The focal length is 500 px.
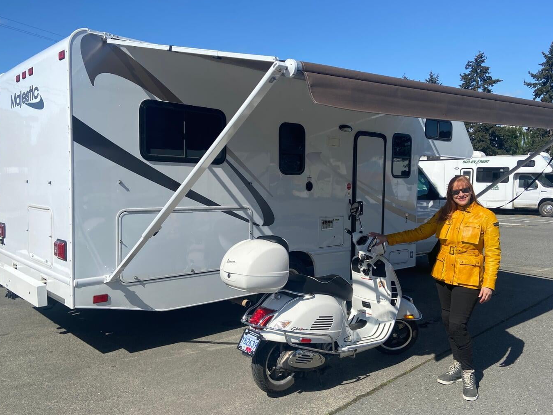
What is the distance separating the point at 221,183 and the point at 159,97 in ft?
3.28

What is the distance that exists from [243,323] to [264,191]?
176 cm

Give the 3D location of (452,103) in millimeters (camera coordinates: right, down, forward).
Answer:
(1503, -889, 4240)

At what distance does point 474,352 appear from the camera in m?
4.88

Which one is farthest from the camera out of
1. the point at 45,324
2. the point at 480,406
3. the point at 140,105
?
the point at 45,324

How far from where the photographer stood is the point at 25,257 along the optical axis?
204 inches

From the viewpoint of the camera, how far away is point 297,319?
3.79m

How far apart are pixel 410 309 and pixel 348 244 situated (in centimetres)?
163

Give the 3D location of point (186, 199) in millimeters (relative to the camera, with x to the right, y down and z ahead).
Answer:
(-841, -76, 4677)

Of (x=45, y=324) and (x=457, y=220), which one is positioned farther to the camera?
(x=45, y=324)

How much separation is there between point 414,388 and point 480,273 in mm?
1088

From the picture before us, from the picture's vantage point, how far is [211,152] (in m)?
3.81

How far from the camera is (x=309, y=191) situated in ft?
18.7

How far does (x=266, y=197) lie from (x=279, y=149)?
54 centimetres

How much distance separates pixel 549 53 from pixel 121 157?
47426 mm

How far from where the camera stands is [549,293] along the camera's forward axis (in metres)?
7.30

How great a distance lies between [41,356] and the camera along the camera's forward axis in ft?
15.4

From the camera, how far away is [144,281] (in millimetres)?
4482

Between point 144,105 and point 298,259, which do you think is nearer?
point 144,105

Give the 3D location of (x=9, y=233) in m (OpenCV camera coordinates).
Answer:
(-2.97, 0.29, 5.62)

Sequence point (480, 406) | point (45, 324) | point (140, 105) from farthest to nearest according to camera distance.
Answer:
point (45, 324) → point (140, 105) → point (480, 406)

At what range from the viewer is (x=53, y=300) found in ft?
16.5
